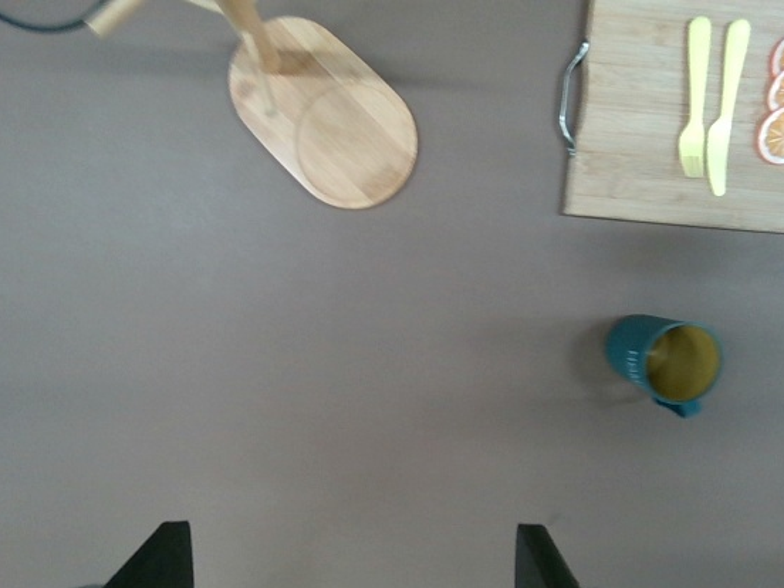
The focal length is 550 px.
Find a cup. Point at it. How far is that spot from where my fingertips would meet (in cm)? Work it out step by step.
Where the fingertips would meet: pixel (353, 555), depth: about 16.4 cm
Cup: pixel (665, 355), depth: about 62.0 cm
Ahead = object depth - fingertip depth = 62.0 - 16.4 = 45.6 cm
Right of the fingertips: about 32.4 cm
Down from the fingertips: about -5.2 cm
Distance = sqrt(ahead^2 + right^2 + down^2) = sqrt(45.6^2 + 32.4^2 + (-5.2)^2) = 56.2 cm
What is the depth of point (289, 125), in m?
0.58
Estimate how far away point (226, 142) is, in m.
0.59
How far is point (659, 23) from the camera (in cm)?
56.3
